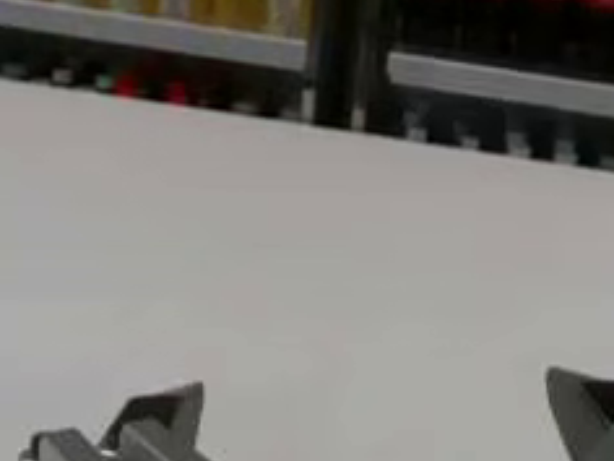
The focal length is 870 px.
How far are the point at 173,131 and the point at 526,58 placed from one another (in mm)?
645

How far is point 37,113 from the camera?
61.7cm

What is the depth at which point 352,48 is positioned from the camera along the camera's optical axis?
3.419 feet

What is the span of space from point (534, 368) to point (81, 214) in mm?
261

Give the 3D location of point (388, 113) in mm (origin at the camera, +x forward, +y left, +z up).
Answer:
(1120, -109, 153)

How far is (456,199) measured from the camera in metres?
0.55

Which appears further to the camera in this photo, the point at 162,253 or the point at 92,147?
the point at 92,147

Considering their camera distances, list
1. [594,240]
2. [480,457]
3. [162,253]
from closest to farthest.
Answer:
[480,457] → [162,253] → [594,240]

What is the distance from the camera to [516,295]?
45.8 centimetres

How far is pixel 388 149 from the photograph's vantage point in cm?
61.7

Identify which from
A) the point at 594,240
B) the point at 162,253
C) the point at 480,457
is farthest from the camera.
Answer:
the point at 594,240

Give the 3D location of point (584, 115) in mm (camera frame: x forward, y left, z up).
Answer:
(1303, -429, 176)

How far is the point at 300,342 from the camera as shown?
15.88 inches

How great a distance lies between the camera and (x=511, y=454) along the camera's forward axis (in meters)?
0.35

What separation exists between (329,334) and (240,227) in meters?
0.11

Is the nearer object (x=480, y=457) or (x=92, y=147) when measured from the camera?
(x=480, y=457)

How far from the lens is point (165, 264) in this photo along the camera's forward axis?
0.46 m

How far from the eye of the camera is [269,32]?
3.729ft

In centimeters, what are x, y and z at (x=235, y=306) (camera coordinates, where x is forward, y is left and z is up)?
(42.6, 3.4, -3.7)

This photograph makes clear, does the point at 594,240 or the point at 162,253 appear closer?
the point at 162,253

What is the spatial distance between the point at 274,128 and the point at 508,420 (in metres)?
0.33

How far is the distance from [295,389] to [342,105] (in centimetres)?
72.9

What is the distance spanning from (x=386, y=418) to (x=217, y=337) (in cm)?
9.0
